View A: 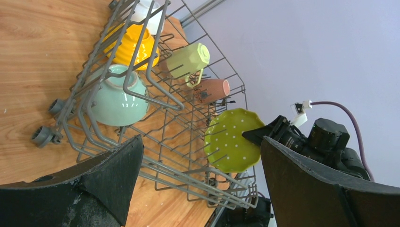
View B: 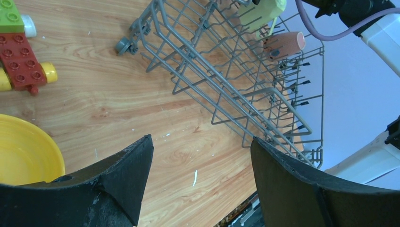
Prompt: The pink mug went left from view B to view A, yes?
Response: yes

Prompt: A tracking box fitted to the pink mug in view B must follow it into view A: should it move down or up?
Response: down

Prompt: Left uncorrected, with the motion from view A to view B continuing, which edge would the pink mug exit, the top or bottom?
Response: top

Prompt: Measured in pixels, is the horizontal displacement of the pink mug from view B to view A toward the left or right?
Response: left

